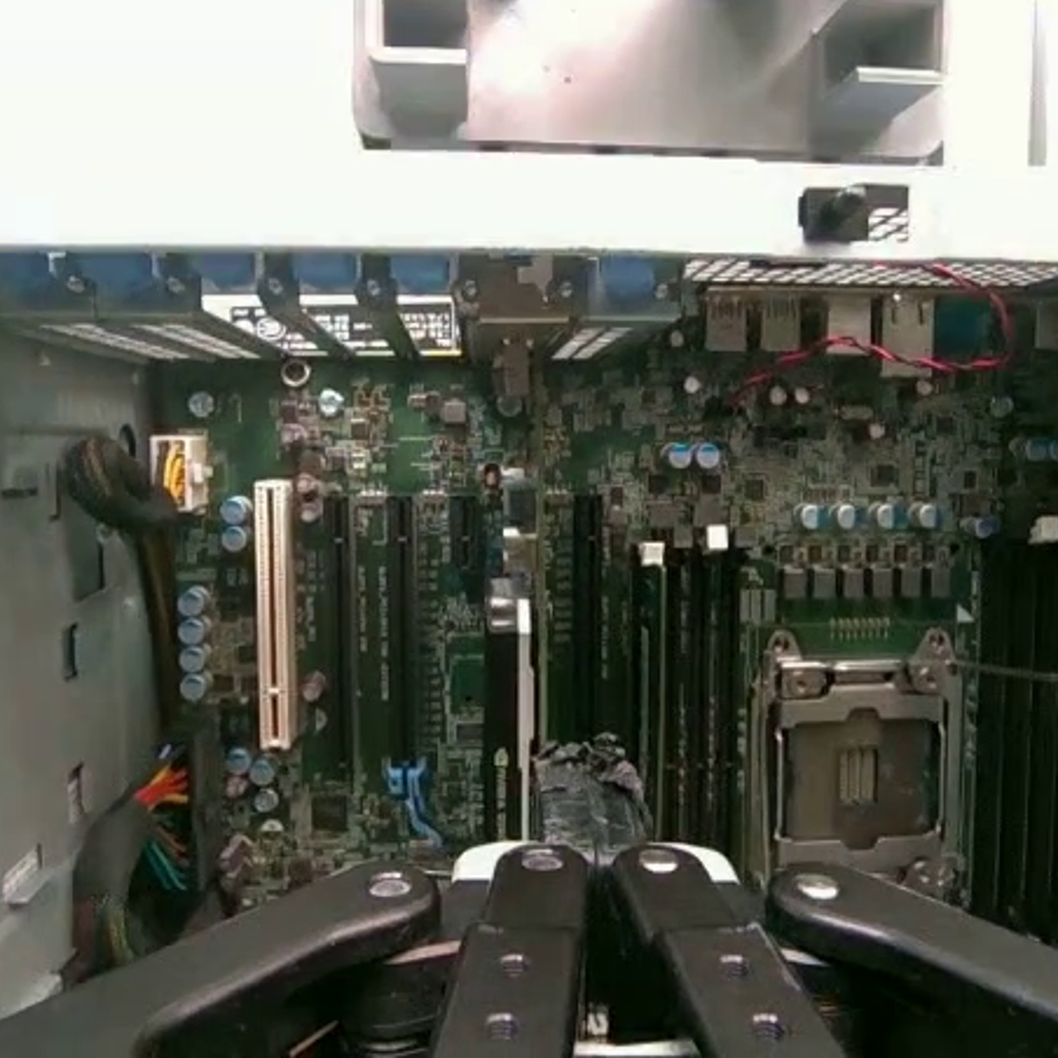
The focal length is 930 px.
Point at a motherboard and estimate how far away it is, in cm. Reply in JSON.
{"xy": [698, 544], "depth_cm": 30.1}
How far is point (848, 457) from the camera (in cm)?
31.6
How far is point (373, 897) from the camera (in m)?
0.098
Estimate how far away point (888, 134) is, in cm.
32.5
